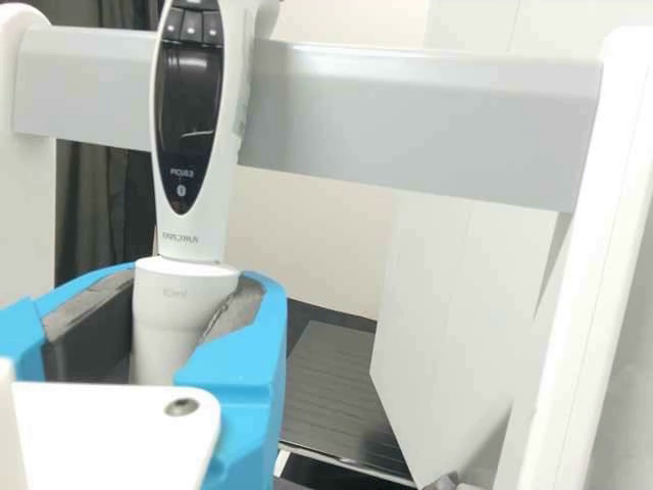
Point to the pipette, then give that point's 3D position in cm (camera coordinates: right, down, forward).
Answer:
[195, 305], at (-3.4, 1.5, 11.2)

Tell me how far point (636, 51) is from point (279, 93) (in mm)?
120

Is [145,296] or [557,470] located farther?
[557,470]

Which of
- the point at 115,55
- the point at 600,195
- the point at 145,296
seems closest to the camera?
the point at 145,296

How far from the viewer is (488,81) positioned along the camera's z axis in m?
0.154

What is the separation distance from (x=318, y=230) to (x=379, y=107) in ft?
2.824

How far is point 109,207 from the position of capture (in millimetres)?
1054

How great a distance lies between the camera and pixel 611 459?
20.0 centimetres

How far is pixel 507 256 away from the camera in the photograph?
0.268 m

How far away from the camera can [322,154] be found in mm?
174

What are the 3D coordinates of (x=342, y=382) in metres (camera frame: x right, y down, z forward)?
(0.015, 0.177, 0.570)

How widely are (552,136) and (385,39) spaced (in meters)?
0.820

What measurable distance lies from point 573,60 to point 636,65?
18 millimetres

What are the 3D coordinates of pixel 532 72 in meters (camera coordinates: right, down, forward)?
(0.068, -0.058, 0.151)

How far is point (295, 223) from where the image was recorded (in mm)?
1036

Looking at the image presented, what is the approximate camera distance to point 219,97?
10.9 cm

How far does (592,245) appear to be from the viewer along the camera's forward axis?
146mm

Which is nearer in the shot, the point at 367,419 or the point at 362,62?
the point at 362,62
